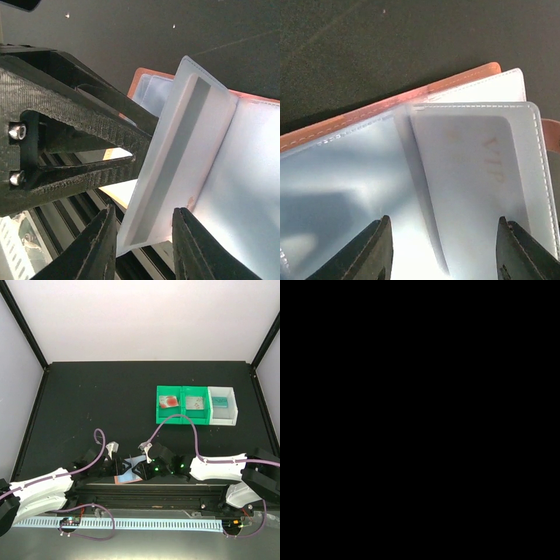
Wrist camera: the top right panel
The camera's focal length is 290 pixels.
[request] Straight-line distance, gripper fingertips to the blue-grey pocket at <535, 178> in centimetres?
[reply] 3.6 centimetres
